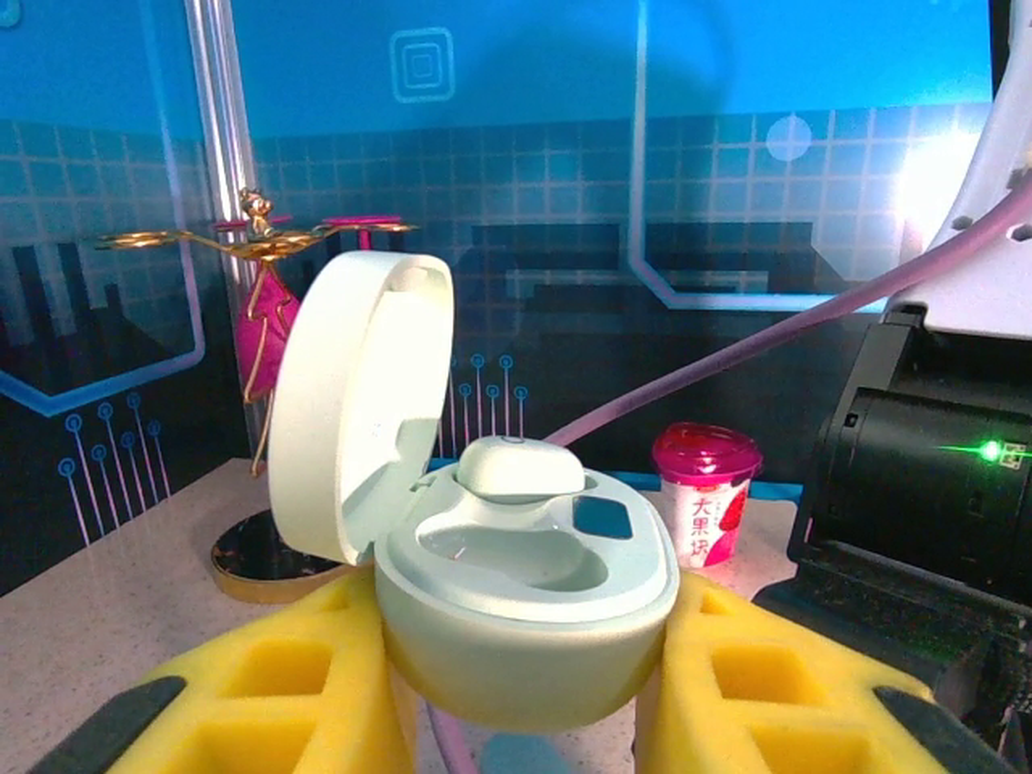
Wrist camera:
If you rotated the image a full 360 degrees, which side of the pink-lidded cup would the lid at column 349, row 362 be on, left or right?
Answer:
Left
If I stand where the camera is, which way do I move my hand to go from the pink-lidded cup to the earbud at column 503, row 468, right or left?
Answer:
Left
Leaving out the nearer of the lid and the earbud at column 503, row 468 to the camera, is the earbud at column 503, row 468 the one left?
Answer:
Yes
